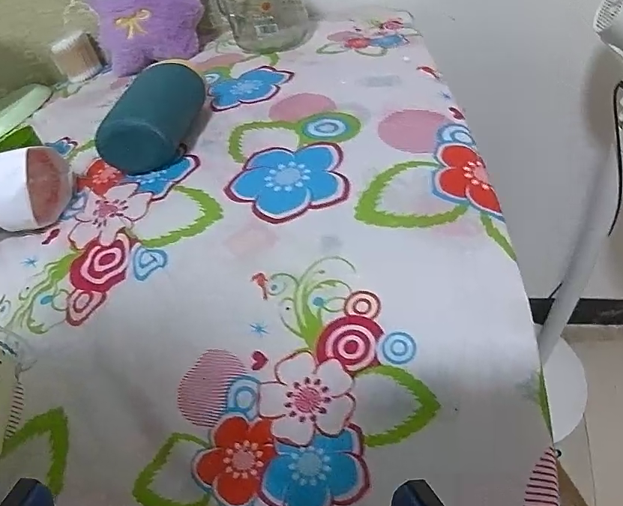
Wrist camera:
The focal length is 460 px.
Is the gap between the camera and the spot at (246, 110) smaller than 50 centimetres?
Yes
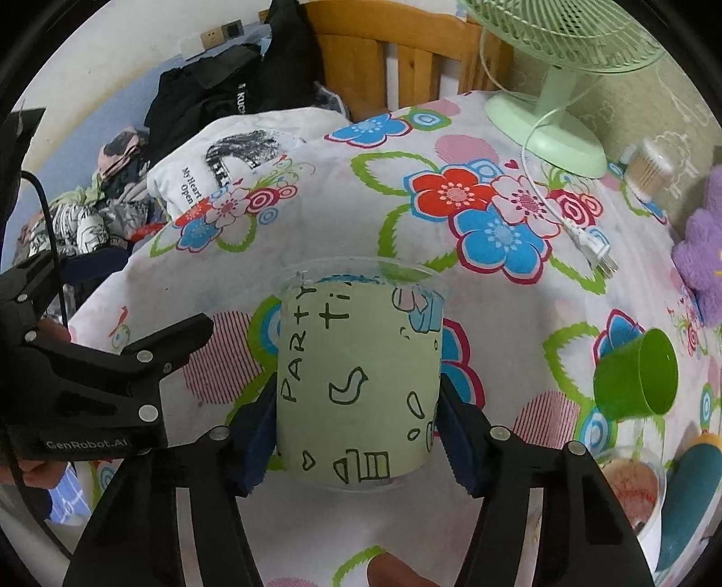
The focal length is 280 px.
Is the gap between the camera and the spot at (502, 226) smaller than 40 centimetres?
Yes
